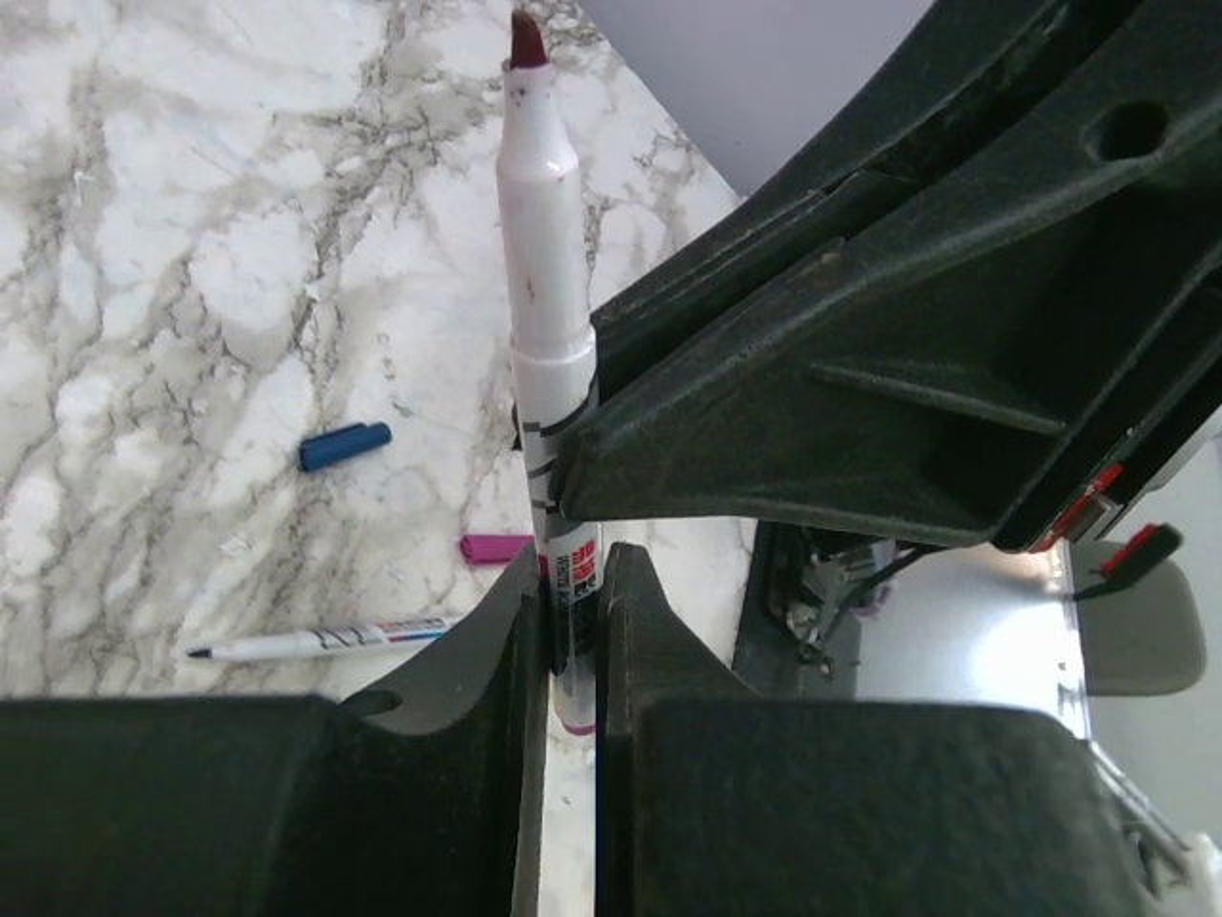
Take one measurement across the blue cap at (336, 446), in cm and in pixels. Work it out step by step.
Real size ≈ 4.1 cm
Edge pixels: (298, 458), (389, 431)
Apparent size = sqrt((389 - 298)^2 + (458 - 431)^2) = 95 px
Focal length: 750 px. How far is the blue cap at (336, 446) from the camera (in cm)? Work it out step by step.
Depth = focal length * real size / apparent size = 750 * 4.1 / 95 = 32.4 cm
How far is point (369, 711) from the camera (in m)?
0.07
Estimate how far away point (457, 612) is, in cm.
33.5
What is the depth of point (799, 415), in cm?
10.3
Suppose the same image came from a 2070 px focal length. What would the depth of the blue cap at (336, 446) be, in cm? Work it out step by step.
Depth = focal length * real size / apparent size = 2070 * 4.1 / 95 = 89.3 cm
